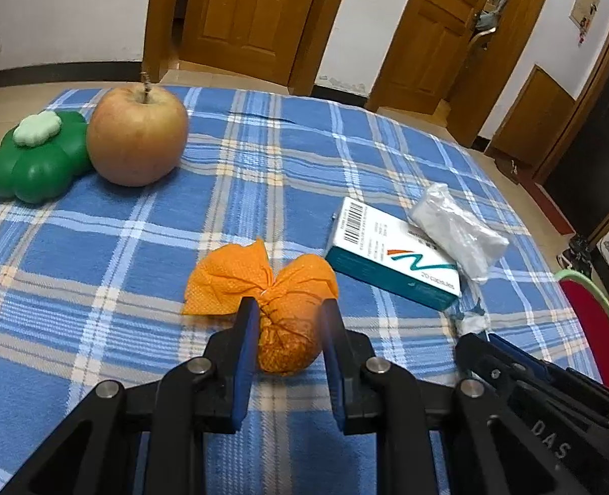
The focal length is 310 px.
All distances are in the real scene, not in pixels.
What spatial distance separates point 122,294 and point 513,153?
112.98 inches

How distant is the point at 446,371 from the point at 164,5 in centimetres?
182.9

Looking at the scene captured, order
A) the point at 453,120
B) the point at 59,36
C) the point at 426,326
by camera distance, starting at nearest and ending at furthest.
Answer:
the point at 426,326 < the point at 59,36 < the point at 453,120

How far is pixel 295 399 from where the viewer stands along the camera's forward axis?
128 mm

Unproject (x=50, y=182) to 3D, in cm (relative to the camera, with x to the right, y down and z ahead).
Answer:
(-15.7, -3.8, 14.1)

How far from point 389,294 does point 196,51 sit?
82.51 inches

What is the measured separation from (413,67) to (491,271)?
217.7cm

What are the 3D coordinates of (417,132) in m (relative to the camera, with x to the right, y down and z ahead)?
(0.146, -0.145, 0.360)

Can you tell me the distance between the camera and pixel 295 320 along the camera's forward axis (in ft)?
0.40

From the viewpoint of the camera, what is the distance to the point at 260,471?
102 mm

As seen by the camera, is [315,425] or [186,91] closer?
[315,425]

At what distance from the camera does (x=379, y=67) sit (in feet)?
5.10

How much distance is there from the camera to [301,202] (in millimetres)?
215

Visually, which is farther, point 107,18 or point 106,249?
point 107,18

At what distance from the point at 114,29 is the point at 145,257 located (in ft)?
5.73

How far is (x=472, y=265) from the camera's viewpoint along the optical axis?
178 mm

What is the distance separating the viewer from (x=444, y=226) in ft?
0.60

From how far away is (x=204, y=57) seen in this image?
65.90 inches

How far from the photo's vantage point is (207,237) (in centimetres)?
17.2

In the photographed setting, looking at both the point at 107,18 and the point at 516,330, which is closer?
the point at 516,330

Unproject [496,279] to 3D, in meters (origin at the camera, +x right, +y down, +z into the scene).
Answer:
(0.163, 0.029, 0.227)

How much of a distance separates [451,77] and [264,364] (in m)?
2.70

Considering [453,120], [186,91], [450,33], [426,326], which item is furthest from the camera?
[453,120]
